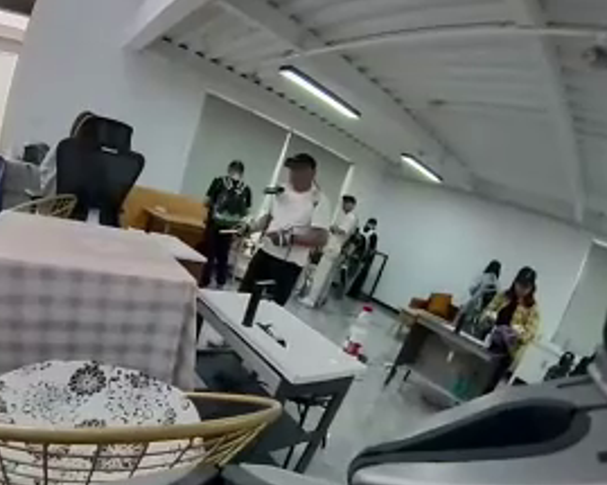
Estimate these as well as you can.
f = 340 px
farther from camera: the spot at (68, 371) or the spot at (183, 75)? The spot at (183, 75)
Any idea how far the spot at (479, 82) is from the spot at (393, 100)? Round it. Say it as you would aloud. One hundred twenty-one centimetres
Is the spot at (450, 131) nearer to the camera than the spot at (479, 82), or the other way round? The spot at (479, 82)
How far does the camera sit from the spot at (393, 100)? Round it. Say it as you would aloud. Four hundred eight centimetres
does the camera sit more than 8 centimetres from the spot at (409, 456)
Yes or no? Yes
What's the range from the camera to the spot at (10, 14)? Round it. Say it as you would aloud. Two hundred seventy-four centimetres
